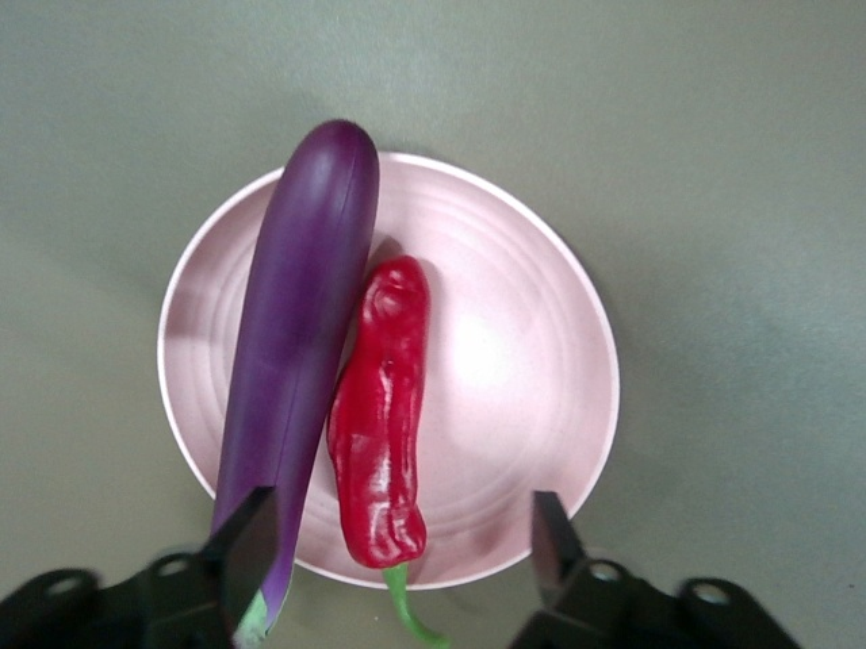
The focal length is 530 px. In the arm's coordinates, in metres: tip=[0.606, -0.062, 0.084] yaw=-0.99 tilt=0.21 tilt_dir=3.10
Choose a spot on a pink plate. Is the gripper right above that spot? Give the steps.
Pink plate: pixel (521, 398)
Going straight down, the gripper lands at: (436, 418)
Offset right in the picture ≈ 0.039 m
Offset up in the picture ≈ 0.012 m
Picture right, in the arm's axes = (cos(yaw), sin(yaw)) = (cos(-0.99), sin(-0.99)) = (0.549, -0.836)
Picture up, in the arm's axes = (-sin(yaw), cos(yaw)) = (0.836, 0.549)
Move = offset right × picture right + offset up × picture up = 0.039 × (0.549, -0.836) + 0.012 × (0.836, 0.549) = (0.031, -0.026) m
Target = tip + move = (0.606, -0.062) + (0.031, -0.026) = (0.637, -0.088) m
Distance to move = √(0.031² + (-0.026)²) = 0.040 m
Lined up (within 0.02 m)? 0.040 ≥ 0.02, so no
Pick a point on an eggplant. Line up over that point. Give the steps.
Eggplant: pixel (314, 239)
Going straight down, the gripper lands at: (436, 418)
Offset right in the picture ≈ -0.033 m
Offset up in the picture ≈ 0.087 m
Picture right, in the arm's axes = (cos(yaw), sin(yaw)) = (cos(-0.99), sin(-0.99)) = (0.549, -0.836)
Picture up, in the arm's axes = (-sin(yaw), cos(yaw)) = (0.836, 0.549)
Move = offset right × picture right + offset up × picture up = -0.033 × (0.549, -0.836) + 0.087 × (0.836, 0.549) = (0.055, 0.075) m
Target = tip + move = (0.606, -0.062) + (0.055, 0.075) = (0.661, 0.013) m
Distance to move = √(0.055² + 0.075²) = 0.093 m
Lined up before moving (within 0.02 m)? 0.093 ≥ 0.02, so no
